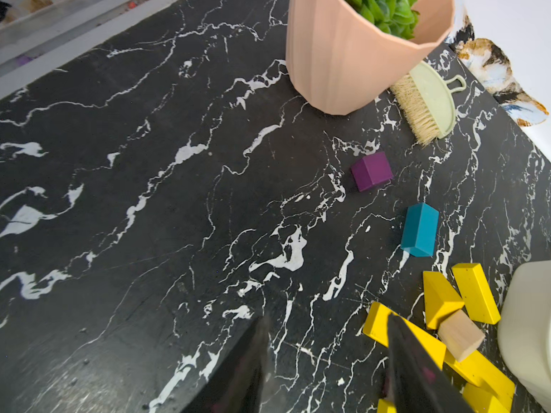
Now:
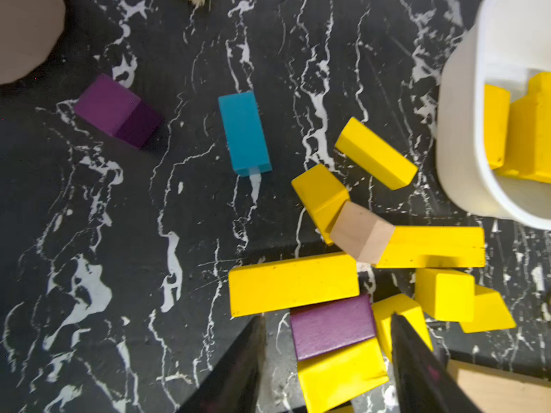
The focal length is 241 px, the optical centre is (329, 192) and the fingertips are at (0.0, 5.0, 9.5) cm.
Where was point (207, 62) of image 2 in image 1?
[410, 172]
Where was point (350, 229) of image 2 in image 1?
[464, 330]
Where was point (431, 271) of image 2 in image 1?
[485, 392]
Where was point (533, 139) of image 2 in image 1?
out of view
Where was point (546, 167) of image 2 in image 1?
out of view
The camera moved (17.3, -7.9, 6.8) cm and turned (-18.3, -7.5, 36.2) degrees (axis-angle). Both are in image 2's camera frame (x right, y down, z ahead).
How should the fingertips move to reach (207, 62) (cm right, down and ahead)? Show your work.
In image 1: (410, 172)
Lens distortion: small
Corrected for the turn = (410, 172) rotated by (18.3, 7.5, -36.2) degrees = (398, 27)
Parallax in x = 398 - 207 = 191 px
Pixels from centre = 398 - 329 = 69 px
Depth = (focal length * move right - pixels from centre * move ahead) / parallax = (241 * 17.3 - 69 * 6.8) / 191 = (4169.3 - 469.2) / 191 = 3700.1 / 191 = 19.4 cm
Right of the camera ≈ -9.9 cm
Down from the camera ≈ -9.9 cm
From the fingertips = (right, down, depth) - fingertips = (-9.9, -9.9, 19.4) - (0.0, 5.0, 9.5) = (-9.9, -14.9, 9.9) cm
If I closed now, would that point be between the fingertips? no
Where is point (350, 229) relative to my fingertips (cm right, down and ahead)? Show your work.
In image 1: (464, 330)
Lens distortion: small
Corrected for the turn = (464, 330) rotated by (18.3, 7.5, -36.2) degrees = (532, 140)
Parallax in x = 532 - 350 = 182 px
Pixels from centre = 532 - 329 = 203 px
Depth = (focal length * move right - pixels from centre * move ahead) / parallax = (241 * 17.3 - 203 * 6.8) / 182 = (4169.3 - 1380.4) / 182 = 2788.9 / 182 = 15.3 cm
Right of the camera ≈ 1.3 cm
Down from the camera ≈ 2.2 cm
From the fingertips = (right, down, depth) - fingertips = (1.3, 2.2, 15.3) - (0.0, 5.0, 9.5) = (1.3, -2.8, 5.8) cm
If I closed now, would that point be between the fingertips? no
